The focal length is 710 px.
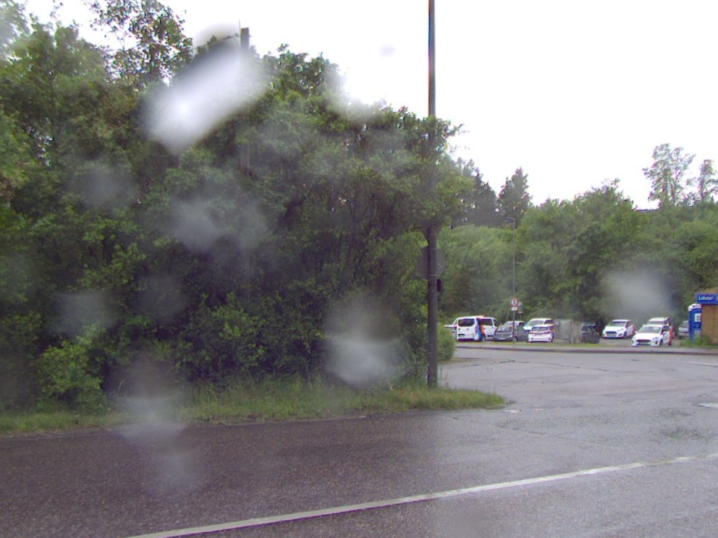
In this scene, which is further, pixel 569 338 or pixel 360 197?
pixel 569 338

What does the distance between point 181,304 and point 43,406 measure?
3.35m

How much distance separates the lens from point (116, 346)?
10.7 meters

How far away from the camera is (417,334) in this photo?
14035 millimetres

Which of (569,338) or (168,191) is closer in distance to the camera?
(168,191)

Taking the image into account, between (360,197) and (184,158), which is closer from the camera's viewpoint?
(184,158)

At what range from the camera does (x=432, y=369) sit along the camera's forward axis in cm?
1311

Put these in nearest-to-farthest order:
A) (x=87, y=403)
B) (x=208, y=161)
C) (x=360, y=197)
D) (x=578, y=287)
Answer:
1. (x=87, y=403)
2. (x=208, y=161)
3. (x=360, y=197)
4. (x=578, y=287)

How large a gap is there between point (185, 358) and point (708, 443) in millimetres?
7377

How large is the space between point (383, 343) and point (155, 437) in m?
4.34

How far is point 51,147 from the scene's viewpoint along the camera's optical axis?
10362 millimetres

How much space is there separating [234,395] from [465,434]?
3.77m

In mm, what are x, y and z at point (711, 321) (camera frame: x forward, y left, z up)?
(38272, -17875, -2643)

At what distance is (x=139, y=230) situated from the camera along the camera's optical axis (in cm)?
1066

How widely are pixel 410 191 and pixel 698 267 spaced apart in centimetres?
5702

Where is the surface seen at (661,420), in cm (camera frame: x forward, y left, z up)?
(1062, -432, -211)

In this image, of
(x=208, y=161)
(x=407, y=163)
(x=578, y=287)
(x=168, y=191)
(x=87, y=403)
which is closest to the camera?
(x=87, y=403)

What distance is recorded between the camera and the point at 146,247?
36.3 ft

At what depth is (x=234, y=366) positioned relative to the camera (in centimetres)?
1141

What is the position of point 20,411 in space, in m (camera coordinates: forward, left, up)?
(8.83, 4.42, -1.77)

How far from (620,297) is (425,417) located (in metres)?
57.7

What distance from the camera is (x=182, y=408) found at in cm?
941

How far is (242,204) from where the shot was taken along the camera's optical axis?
1263cm
